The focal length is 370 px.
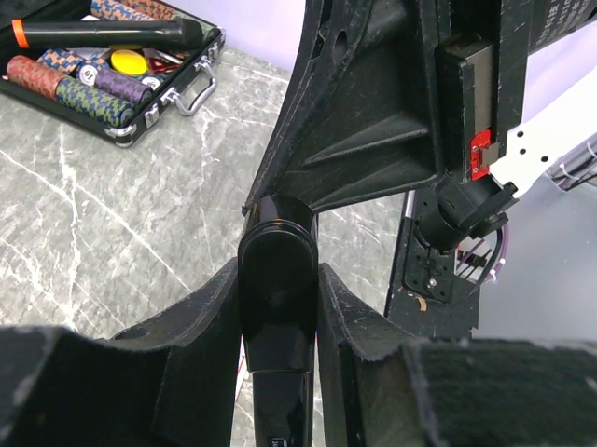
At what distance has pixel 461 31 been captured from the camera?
0.110 m

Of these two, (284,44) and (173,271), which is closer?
(173,271)

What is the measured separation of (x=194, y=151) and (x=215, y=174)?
5.0 cm

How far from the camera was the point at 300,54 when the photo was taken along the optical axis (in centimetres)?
13.3

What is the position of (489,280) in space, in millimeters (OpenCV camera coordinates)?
(275, 79, 519)

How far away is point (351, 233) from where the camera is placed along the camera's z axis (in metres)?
0.507

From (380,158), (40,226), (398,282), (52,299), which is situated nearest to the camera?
(380,158)

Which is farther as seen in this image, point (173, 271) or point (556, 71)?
point (556, 71)

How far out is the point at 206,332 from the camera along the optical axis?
8.3cm

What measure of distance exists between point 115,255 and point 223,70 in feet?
1.235

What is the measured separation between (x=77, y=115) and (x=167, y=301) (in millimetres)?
276

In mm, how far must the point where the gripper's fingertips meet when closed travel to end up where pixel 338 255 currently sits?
338

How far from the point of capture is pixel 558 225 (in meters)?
0.630

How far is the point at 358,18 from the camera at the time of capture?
0.339 ft

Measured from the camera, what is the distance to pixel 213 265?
431 mm

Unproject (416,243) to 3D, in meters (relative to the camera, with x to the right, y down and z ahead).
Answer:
(0.167, 0.025, 0.512)

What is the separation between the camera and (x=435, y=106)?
124 millimetres

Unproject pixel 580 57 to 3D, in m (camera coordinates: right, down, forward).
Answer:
(0.425, -0.253, 0.543)

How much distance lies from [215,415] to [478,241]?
1.729 feet

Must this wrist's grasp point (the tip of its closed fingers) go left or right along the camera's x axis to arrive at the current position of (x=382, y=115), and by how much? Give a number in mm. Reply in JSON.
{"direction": "right", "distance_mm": 38}

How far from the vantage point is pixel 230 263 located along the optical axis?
0.140m

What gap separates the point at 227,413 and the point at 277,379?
2.6 cm

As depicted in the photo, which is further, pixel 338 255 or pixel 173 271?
pixel 338 255

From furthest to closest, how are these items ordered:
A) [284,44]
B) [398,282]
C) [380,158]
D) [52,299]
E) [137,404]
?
[284,44], [398,282], [52,299], [380,158], [137,404]

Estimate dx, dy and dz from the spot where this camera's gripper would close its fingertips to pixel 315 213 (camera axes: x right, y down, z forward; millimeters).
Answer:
(14, -23, 3)

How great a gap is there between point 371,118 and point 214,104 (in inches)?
19.23

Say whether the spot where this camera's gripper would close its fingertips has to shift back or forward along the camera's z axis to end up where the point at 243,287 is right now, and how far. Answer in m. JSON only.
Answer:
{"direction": "back", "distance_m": 0.026}
